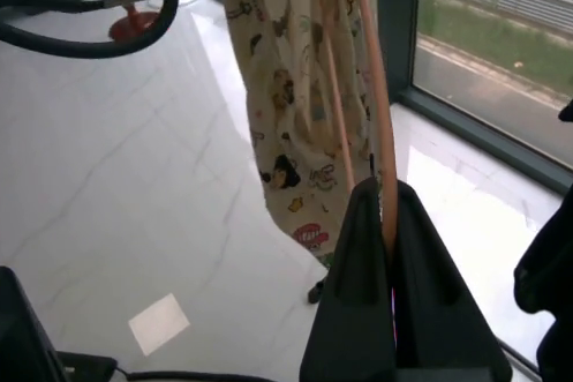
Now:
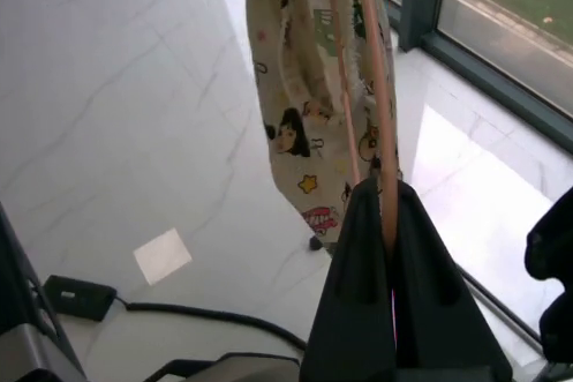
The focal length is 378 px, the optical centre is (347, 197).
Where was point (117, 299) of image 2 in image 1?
[117, 370]
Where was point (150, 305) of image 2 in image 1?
[151, 373]
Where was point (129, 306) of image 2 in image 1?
[130, 376]
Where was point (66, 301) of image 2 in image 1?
[64, 377]
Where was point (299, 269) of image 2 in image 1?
[298, 324]
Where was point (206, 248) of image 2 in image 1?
[207, 310]
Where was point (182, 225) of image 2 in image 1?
[179, 291]
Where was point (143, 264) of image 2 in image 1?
[138, 334]
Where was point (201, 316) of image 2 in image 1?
[203, 381]
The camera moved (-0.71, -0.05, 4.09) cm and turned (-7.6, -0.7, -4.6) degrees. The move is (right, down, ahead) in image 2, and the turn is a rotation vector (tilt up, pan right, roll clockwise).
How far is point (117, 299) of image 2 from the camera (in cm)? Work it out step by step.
Same point in image 1: (117, 370)
Lens distortion: small
Corrected for the turn = (117, 370) rotated by (7.6, 0.7, 4.6) degrees = (123, 294)
Shift in x = 123 - 117 = 6 px, too small to triangulate
Depth ≈ 102.1 cm
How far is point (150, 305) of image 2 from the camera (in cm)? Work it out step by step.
Same point in image 1: (151, 373)
Lens distortion: small
Corrected for the turn = (151, 373) rotated by (7.6, 0.7, 4.6) degrees = (155, 300)
Shift in x = 155 - 150 = 5 px, too small to triangulate
Depth ≈ 100.4 cm
